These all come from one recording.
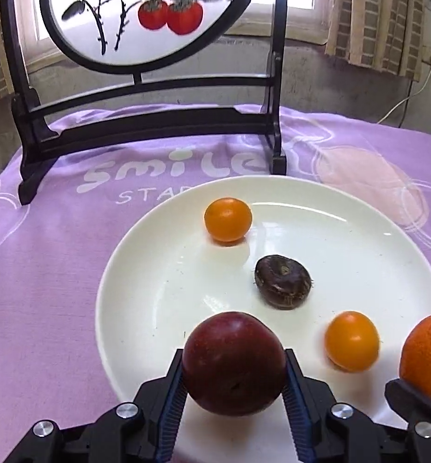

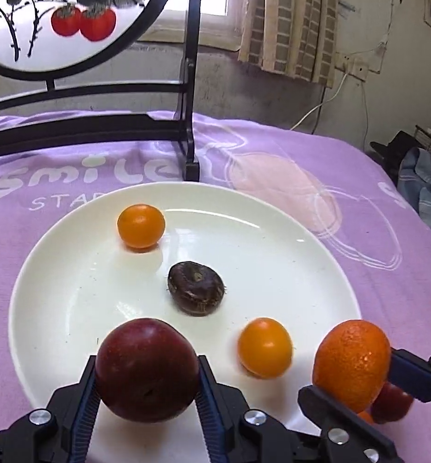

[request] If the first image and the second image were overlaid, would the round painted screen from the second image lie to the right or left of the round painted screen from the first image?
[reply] Left
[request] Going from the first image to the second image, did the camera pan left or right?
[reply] Right
